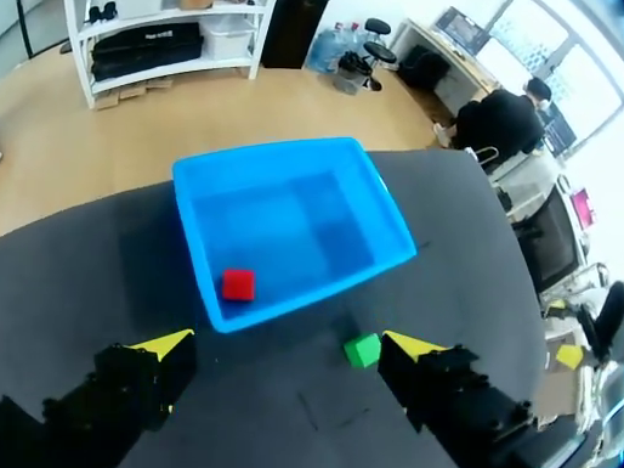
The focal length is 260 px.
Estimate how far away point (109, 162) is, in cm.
100.0
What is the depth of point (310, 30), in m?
1.324
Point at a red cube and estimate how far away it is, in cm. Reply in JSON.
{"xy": [238, 285], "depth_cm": 23.6}
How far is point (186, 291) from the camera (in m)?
0.255
